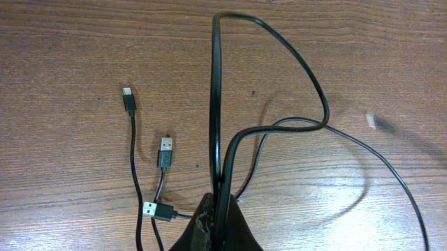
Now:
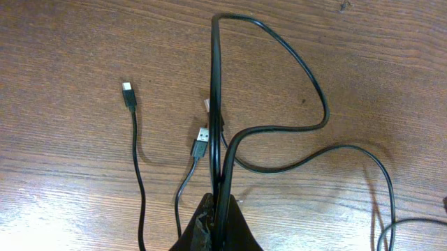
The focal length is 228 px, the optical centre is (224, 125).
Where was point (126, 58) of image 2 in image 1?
[70, 80]
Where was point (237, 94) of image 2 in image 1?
[188, 96]
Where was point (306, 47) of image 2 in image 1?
[247, 40]
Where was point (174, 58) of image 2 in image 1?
[119, 72]
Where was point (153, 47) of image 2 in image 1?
[95, 64]
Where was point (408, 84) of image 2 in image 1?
[349, 60]
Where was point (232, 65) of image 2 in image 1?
[178, 70]
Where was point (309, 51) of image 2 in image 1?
[250, 44]
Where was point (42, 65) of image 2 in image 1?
out of view
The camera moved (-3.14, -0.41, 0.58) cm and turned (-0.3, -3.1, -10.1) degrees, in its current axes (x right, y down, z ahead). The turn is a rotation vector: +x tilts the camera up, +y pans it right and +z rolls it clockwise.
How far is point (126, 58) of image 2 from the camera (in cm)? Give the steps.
In image 1: (70, 80)
Lens distortion: small
Corrected for the turn = (70, 80) rotated by (0.3, 3.1, 10.1) degrees = (97, 56)
Parallax in x = 97 - 126 = -29 px
Pixels from centre = 97 - 224 = -127 px
Depth = (focal length * move right - pixels from centre * move ahead) / parallax = (228 * (-3.14) - (-127) * 0.58) / (-29) = (-715.92 - (-73.66)) / (-29) = -642.26 / (-29) = 22.1 cm
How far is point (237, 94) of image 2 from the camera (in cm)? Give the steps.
In image 1: (188, 96)
Lens distortion: small
Corrected for the turn = (188, 96) rotated by (0.3, 3.1, 10.1) degrees = (206, 90)
Parallax in x = 206 - 237 = -31 px
Pixels from centre = 206 - 224 = -18 px
Depth = (focal length * move right - pixels from centre * move ahead) / parallax = (228 * (-3.14) - (-18) * 0.58) / (-31) = (-715.92 - (-10.44)) / (-31) = -705.48 / (-31) = 22.8 cm
